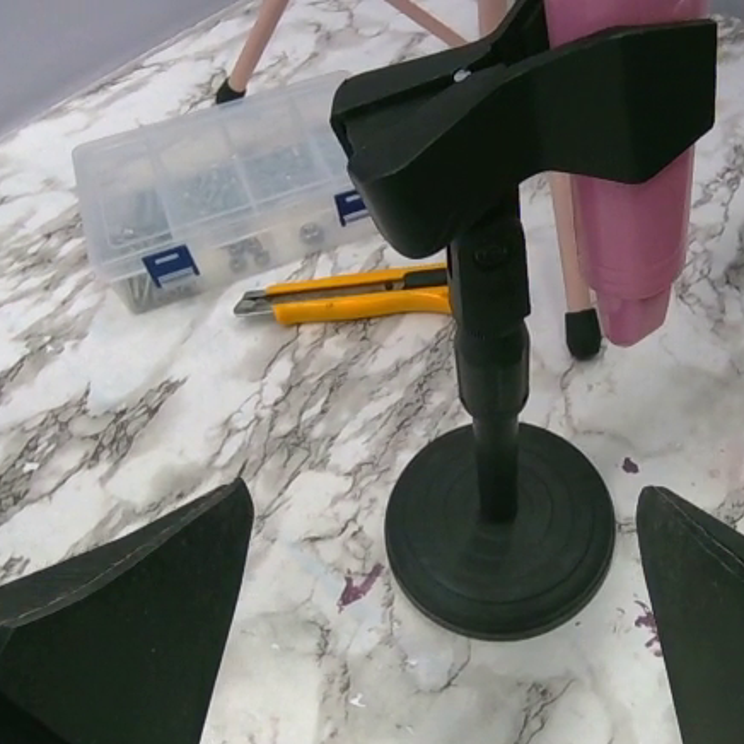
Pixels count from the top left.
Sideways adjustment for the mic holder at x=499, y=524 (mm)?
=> 19 millimeters right
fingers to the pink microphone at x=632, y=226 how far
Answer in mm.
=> 88 millimeters
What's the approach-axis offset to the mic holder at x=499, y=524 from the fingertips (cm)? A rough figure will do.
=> 8 centimeters
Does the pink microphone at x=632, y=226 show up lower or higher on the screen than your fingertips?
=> higher
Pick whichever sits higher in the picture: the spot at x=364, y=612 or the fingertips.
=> the fingertips
